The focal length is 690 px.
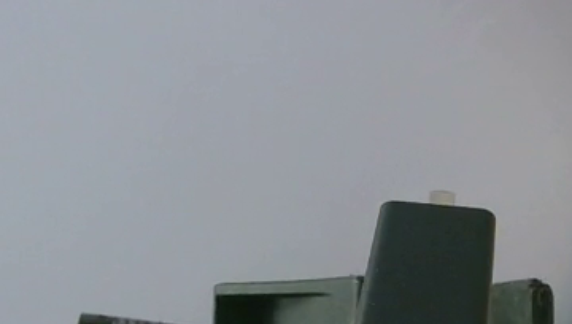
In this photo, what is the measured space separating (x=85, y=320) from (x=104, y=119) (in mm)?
338

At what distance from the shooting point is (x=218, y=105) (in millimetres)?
625

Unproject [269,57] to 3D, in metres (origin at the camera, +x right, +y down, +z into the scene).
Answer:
(-0.011, -0.088, 0.621)

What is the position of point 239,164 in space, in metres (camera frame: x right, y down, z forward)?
(-0.039, 0.003, 0.639)

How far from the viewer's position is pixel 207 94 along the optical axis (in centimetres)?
62.2

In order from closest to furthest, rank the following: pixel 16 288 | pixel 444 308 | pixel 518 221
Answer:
pixel 444 308, pixel 16 288, pixel 518 221

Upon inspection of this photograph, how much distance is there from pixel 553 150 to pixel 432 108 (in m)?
0.138

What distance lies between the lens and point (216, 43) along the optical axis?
0.614 meters

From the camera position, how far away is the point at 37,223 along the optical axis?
63.0 cm

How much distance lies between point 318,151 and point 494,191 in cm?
18.3

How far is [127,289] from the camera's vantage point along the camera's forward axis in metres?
0.653

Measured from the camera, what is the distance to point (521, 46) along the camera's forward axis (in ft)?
2.106

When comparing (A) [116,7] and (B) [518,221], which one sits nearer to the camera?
(A) [116,7]

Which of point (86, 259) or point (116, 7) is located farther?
point (86, 259)

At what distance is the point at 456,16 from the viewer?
2.067 feet

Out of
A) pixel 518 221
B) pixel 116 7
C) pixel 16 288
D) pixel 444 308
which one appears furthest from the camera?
pixel 518 221

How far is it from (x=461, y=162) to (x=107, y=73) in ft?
1.058

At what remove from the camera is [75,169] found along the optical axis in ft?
2.044

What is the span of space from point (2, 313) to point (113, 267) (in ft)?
0.329

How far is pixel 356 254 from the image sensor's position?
671 mm

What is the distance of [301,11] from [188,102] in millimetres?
123

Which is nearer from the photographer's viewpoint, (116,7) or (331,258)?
(116,7)

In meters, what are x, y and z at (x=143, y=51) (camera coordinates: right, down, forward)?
(-0.111, -0.087, 0.609)
